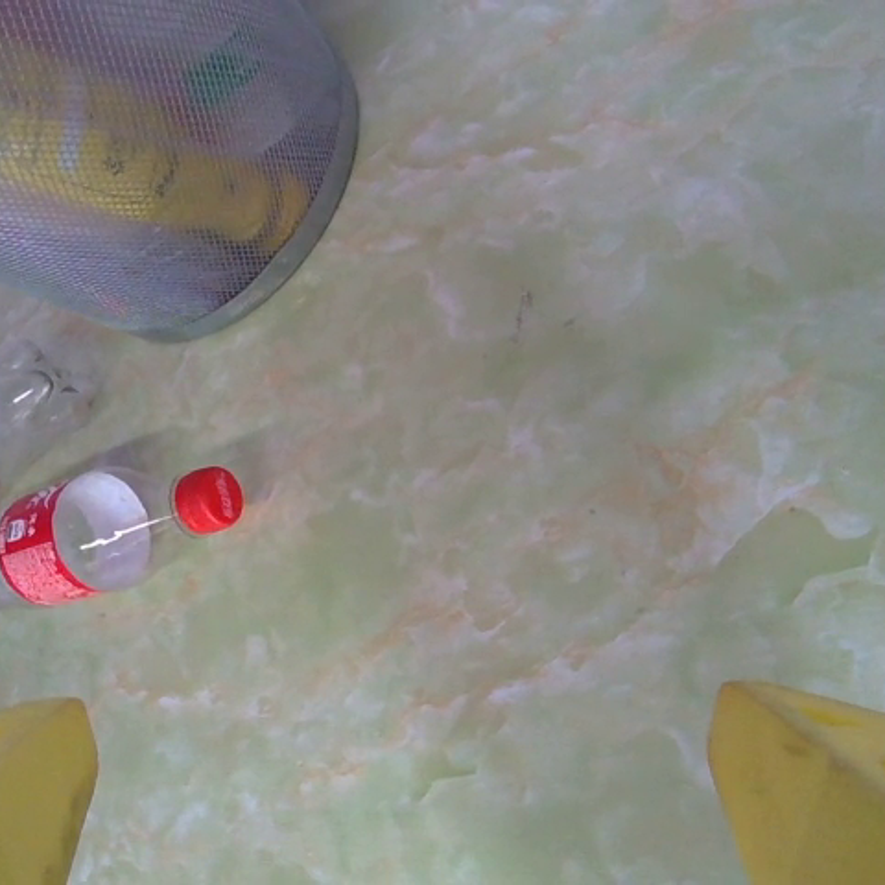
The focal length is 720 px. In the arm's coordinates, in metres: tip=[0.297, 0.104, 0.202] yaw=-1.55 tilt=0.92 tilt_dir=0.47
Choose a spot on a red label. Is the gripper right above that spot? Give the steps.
Red label: at (32, 563)
Going straight down, the gripper lands at: (676, 711)
Error right in the picture ≈ -0.276 m
Error up in the picture ≈ 0.075 m
Picture right, in the arm's axes = (cos(yaw), sin(yaw)) = (cos(-1.55), sin(-1.55)) = (0.021, -1.000)
Picture up, in the arm's axes = (-sin(yaw), cos(yaw)) = (1.000, 0.021)
Move = error right · picture right + error up · picture up = -0.276 · (0.021, -1.000) + 0.075 · (1.000, 0.021) = (0.069, 0.278) m
New position = tip + move = (0.297, 0.104) + (0.069, 0.278) = (0.366, 0.382) m
Distance to move = √(0.069² + 0.278²) = 0.286 m
Lined up (within 0.02 m)? 0.286 ≥ 0.02, so no
